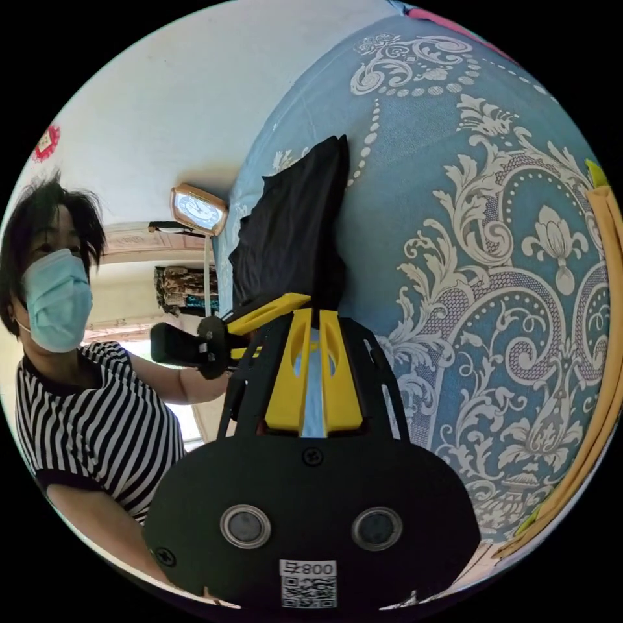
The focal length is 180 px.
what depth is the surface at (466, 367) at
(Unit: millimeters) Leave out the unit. 127
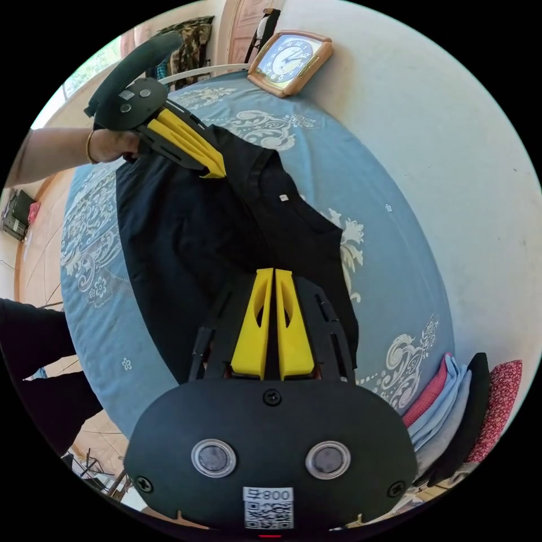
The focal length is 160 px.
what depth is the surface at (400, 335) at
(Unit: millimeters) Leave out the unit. 317
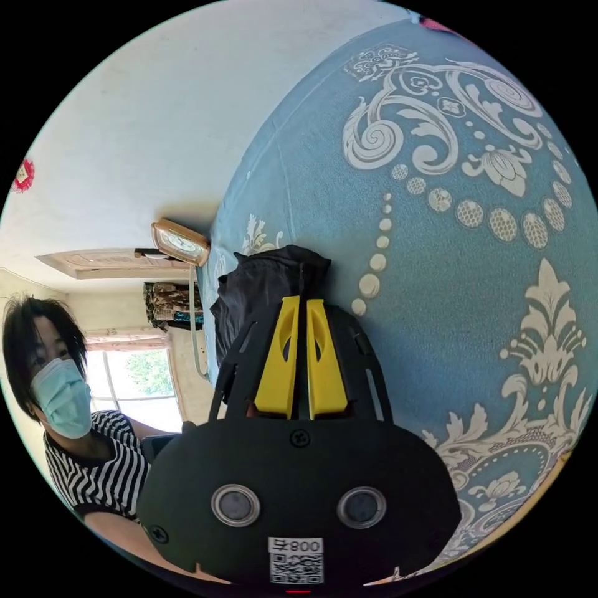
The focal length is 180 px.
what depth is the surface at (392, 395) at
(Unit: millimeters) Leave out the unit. 135
